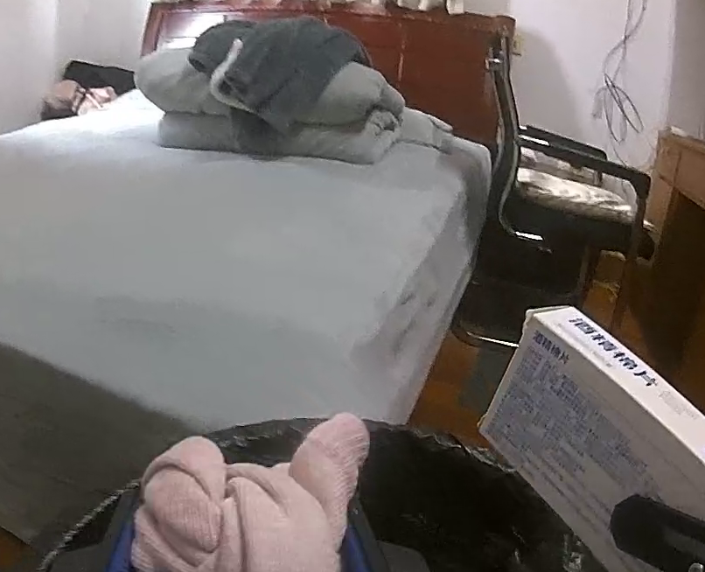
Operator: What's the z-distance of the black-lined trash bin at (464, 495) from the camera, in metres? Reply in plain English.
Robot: Maybe 0.313 m.
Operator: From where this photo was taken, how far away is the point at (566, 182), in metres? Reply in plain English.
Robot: The depth is 1.594 m.
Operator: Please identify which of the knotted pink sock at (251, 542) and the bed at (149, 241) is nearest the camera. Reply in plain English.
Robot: The knotted pink sock is the nearer one.
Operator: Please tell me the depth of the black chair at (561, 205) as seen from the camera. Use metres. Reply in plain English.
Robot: 1.412 m.
